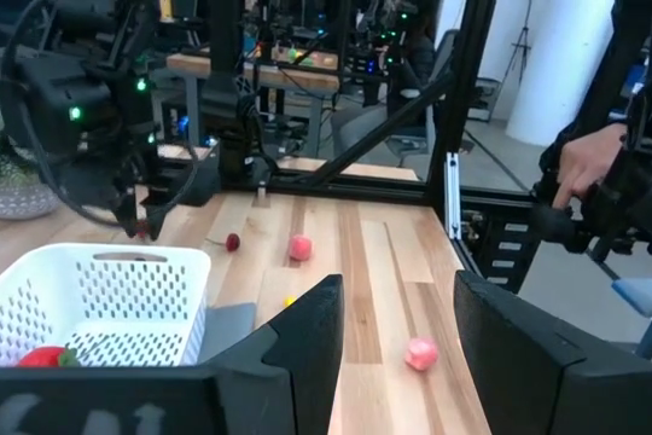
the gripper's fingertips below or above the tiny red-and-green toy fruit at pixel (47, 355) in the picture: above
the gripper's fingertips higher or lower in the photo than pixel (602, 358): higher
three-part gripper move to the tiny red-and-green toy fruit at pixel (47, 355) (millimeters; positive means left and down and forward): (+253, +144, +147)
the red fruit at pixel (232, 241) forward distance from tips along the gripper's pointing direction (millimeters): 373
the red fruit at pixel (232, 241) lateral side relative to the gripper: left
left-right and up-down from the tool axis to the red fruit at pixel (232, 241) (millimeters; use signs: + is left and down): (+180, +143)
